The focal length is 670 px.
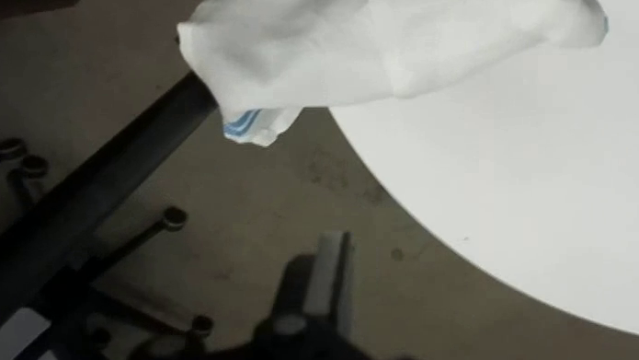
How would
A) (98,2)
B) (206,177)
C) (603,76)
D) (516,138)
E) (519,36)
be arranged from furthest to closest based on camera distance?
1. (206,177)
2. (98,2)
3. (516,138)
4. (603,76)
5. (519,36)

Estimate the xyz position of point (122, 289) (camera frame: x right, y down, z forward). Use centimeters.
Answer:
(-63.7, 36.0, 231.8)

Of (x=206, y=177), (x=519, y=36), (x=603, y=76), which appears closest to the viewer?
(x=519, y=36)

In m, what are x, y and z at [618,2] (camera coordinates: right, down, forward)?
(0.260, -0.155, 0.562)

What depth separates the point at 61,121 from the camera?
6.625ft

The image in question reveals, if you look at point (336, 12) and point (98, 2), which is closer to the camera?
point (336, 12)

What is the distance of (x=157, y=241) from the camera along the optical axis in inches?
83.81

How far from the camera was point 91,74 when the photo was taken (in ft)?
6.16

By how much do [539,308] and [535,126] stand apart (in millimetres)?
1255

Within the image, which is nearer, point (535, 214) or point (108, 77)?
point (535, 214)

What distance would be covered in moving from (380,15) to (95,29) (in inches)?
61.54

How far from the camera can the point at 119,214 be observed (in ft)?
6.94

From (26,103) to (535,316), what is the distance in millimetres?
1538

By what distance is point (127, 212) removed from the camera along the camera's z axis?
2095 millimetres

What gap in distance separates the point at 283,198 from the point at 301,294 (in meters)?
1.74

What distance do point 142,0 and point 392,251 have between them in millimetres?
895

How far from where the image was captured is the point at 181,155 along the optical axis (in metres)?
1.90

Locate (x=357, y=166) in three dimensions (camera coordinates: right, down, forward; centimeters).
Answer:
(9.9, -3.5, 172.5)

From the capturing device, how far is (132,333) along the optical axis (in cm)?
235.1

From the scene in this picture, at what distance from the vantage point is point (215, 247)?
206.6 centimetres

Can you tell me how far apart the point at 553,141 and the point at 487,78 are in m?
0.09

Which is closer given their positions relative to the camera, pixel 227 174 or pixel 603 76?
pixel 603 76

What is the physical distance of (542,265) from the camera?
0.75 m
